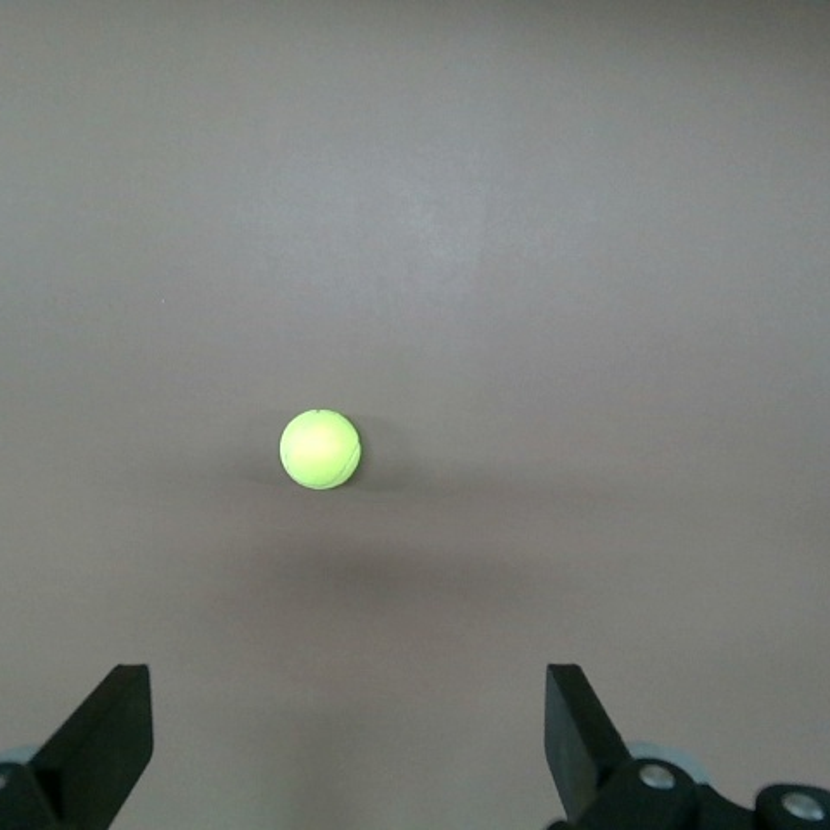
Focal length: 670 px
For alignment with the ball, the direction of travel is left.
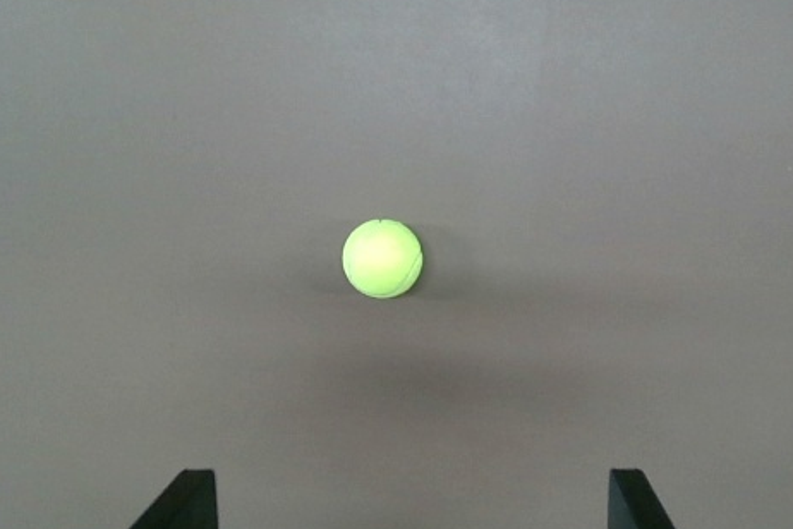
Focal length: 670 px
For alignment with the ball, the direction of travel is left.
